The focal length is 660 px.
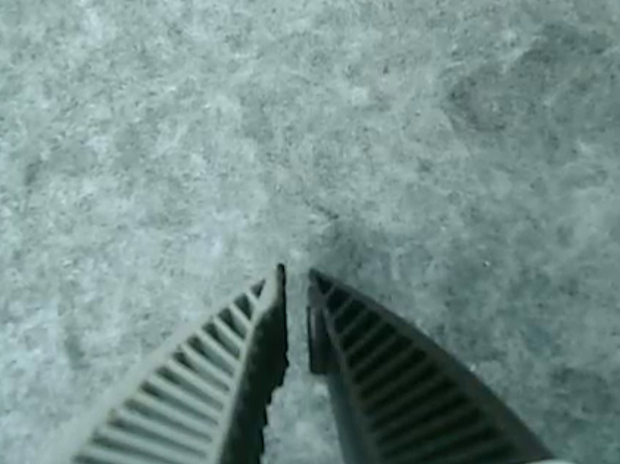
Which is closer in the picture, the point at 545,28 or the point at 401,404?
the point at 401,404

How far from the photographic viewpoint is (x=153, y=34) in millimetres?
196

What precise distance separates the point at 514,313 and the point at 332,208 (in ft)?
0.183

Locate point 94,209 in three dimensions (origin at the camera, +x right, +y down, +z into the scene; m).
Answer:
(-0.059, -0.006, 0.190)

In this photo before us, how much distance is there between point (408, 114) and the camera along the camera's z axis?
0.183 metres

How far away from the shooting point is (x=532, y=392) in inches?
6.54

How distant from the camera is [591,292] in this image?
0.168 m

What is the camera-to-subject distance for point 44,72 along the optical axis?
0.198 metres

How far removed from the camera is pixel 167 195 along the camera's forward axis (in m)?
0.188

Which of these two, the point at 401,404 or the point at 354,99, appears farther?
the point at 354,99

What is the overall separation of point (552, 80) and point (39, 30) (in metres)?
0.149

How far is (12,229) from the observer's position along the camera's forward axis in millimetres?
192

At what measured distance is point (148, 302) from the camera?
0.603 ft

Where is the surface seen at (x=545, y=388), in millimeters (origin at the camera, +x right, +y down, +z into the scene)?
(60, 40, 166)

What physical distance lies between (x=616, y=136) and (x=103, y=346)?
149mm

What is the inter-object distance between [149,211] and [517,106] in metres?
0.106

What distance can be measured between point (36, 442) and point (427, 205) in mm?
120

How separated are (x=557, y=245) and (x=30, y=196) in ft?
0.477

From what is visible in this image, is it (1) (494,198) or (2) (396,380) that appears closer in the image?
(2) (396,380)

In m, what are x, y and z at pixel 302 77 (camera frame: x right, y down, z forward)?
(-0.002, -0.044, 0.188)

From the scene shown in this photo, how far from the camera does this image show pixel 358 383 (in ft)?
0.344
